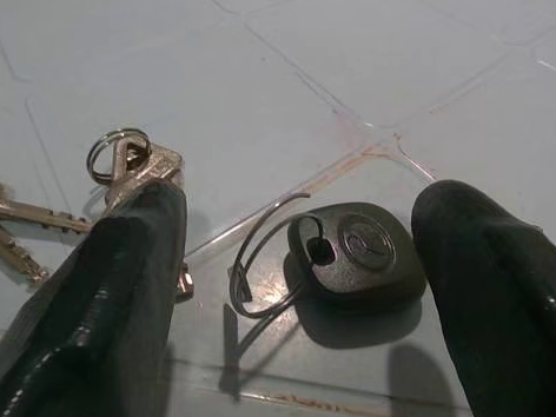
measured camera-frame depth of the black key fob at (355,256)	11.6 cm.
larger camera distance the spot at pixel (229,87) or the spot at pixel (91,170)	The spot at pixel (229,87).
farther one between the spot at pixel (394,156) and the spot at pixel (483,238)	The spot at pixel (394,156).
